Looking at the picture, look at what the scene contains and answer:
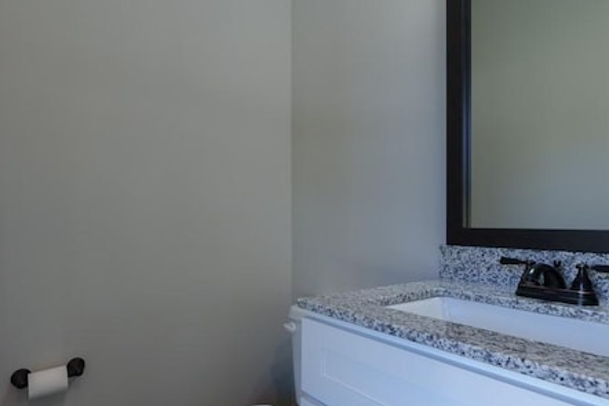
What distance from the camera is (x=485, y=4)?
1241mm

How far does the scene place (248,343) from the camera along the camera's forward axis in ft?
5.60

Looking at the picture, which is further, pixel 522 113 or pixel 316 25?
pixel 316 25

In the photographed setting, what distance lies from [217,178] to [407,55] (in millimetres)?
870

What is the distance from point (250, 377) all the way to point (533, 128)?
1.45 m

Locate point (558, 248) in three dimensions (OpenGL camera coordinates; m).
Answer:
(0.64, -0.12, -1.03)

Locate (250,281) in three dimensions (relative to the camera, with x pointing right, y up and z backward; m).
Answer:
(-0.25, -0.36, -1.73)

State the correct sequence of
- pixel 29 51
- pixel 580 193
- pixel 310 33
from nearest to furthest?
pixel 580 193
pixel 29 51
pixel 310 33

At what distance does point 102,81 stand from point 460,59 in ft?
3.97

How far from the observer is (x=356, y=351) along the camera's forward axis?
2.58 feet

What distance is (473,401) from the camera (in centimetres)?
60

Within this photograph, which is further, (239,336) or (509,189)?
(239,336)

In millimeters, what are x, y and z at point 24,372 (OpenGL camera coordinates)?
(-900, -543, -1144)

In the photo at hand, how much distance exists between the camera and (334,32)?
1.70m

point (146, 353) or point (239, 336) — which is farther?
point (239, 336)

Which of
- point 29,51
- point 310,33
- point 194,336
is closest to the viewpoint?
point 29,51

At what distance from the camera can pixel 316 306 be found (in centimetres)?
88

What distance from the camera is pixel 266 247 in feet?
5.90

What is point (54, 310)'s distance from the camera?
1233 millimetres

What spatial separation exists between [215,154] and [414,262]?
0.91m

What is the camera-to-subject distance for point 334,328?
84 cm

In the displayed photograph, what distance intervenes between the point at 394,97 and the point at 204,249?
96 centimetres

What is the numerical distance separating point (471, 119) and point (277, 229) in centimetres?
96
